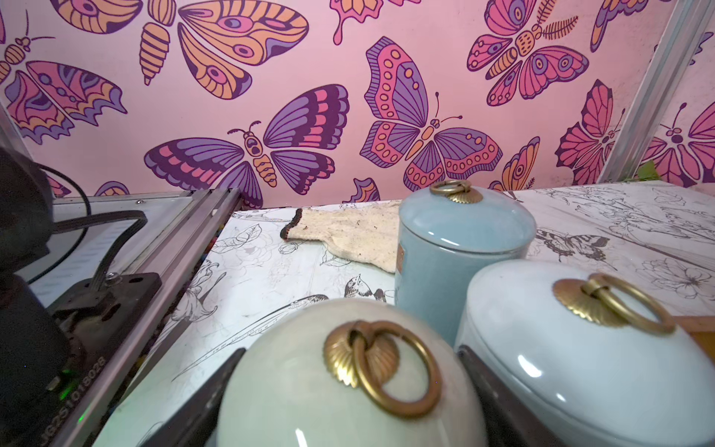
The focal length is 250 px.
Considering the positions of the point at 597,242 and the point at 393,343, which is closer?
the point at 393,343

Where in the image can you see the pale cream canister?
(310, 406)

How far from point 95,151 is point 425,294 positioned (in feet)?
1.661

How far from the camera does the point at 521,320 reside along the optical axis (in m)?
0.091

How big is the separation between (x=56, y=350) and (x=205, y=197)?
0.282 meters

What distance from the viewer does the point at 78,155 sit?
1.243 feet

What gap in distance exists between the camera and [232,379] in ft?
0.236

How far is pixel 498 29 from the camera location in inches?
14.85

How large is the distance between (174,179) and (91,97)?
0.445 ft

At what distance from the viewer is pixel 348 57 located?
0.366 metres

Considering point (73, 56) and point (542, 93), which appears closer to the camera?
point (73, 56)

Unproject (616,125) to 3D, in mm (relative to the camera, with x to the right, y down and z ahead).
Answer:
(504, -167, 476)

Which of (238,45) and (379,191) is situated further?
(379,191)

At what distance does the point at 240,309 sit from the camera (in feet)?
0.683

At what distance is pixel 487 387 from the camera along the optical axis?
0.072 m

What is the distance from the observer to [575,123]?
1.519 feet

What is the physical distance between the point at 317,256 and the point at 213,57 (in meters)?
0.301

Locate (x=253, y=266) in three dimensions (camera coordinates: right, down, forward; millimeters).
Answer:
(-99, 44, 254)
